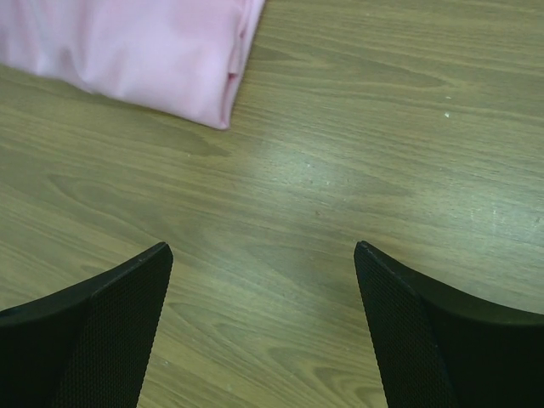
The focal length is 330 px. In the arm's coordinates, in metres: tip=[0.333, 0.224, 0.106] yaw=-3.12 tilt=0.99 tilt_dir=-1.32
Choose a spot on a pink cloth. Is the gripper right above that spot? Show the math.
Pink cloth: at (168, 55)
Going straight down, the gripper lands at: (308, 243)
Error right in the picture ≈ -0.092 m
Error up in the picture ≈ 0.136 m
Picture right, in the arm's axes = (cos(yaw), sin(yaw)) = (cos(-3.12), sin(-3.12)) = (-1.000, -0.022)
Picture up, in the arm's axes = (-sin(yaw), cos(yaw)) = (0.022, -1.000)
Move = error right × picture right + error up × picture up = -0.092 × (-1.000, -0.022) + 0.136 × (0.022, -1.000) = (0.095, -0.134) m
Goal = tip + move = (0.333, 0.224) + (0.095, -0.134) = (0.428, 0.090) m
Distance to move = √(0.095² + (-0.134)²) = 0.164 m
Lined up (within 0.02 m)? 0.164 ≥ 0.02, so no
